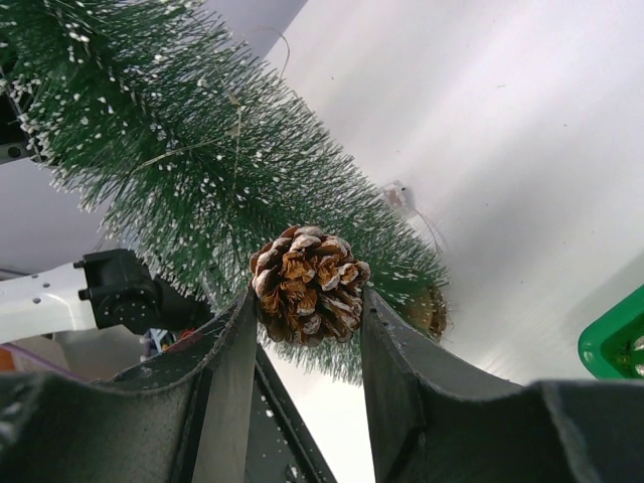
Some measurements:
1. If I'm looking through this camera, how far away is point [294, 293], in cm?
Approx. 12.8 cm
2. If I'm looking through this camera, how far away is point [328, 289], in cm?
Approx. 12.8 cm
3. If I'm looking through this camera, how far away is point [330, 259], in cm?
Approx. 12.9 cm
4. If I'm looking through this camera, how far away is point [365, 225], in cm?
Approx. 22.4 cm
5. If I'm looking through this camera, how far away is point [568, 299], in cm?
Approx. 30.7 cm
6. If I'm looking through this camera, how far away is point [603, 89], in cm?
Approx. 33.2 cm
